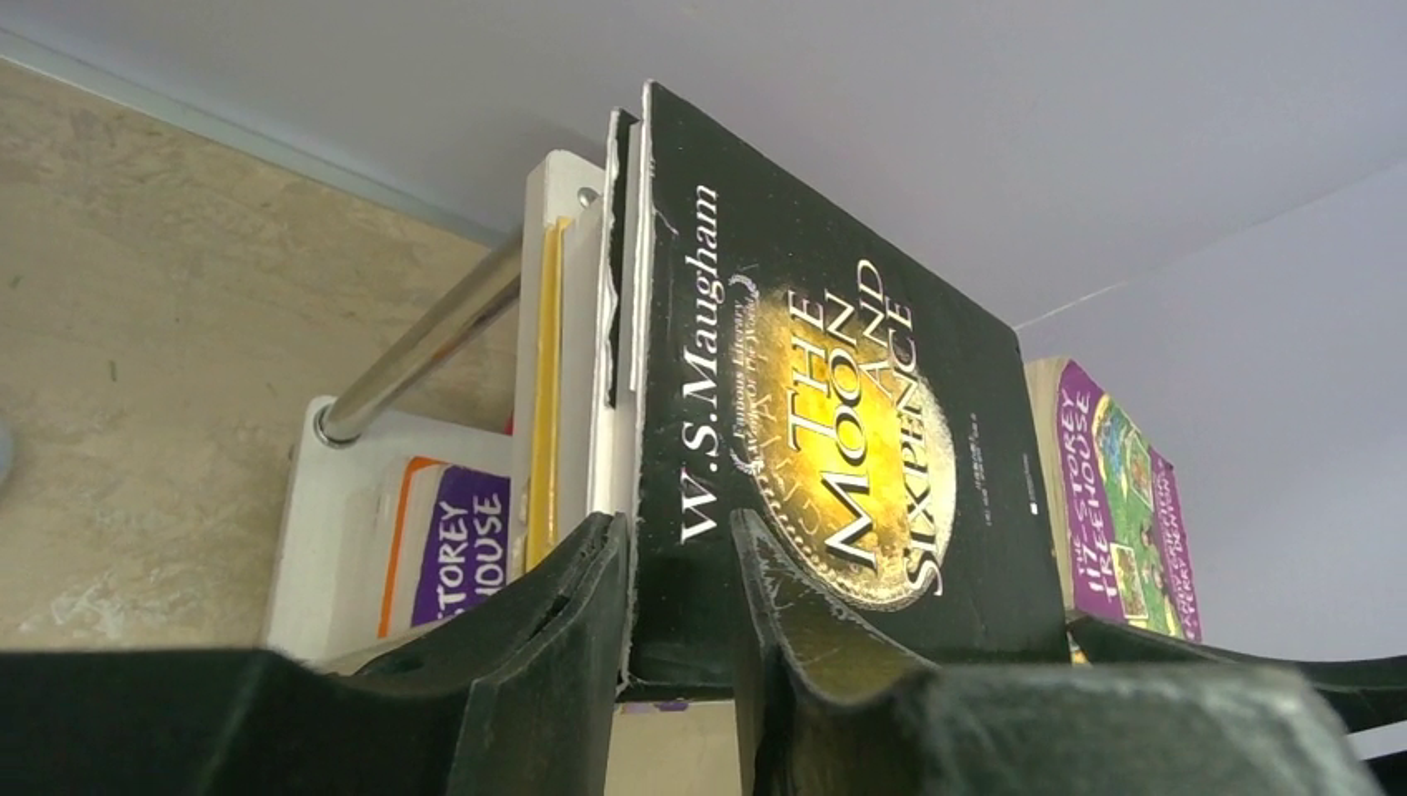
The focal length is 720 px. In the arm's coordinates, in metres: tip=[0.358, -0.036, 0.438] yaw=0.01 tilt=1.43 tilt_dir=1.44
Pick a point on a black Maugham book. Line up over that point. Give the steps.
Black Maugham book: at (837, 407)
Going straight down, the gripper lands at: (676, 525)
Error right in the image ≈ 0.050 m
Error up in the image ≈ 0.046 m
Image right, in the arm's axes = (cos(yaw), sin(yaw)) = (cos(0.01), sin(0.01)) = (1.000, 0.010)
Image up, in the arm's axes = (-sin(yaw), cos(yaw)) = (-0.010, 1.000)
Move = error right · image right + error up · image up = 0.050 · (1.000, 0.010) + 0.046 · (-0.010, 1.000) = (0.050, 0.046) m
New position = tip + move = (0.358, -0.036) + (0.050, 0.046) = (0.408, 0.010) m
Length of the move = √(0.050² + 0.046²) = 0.068 m
Lined up to begin with (within 0.02 m)? 0.068 ≥ 0.02, so no
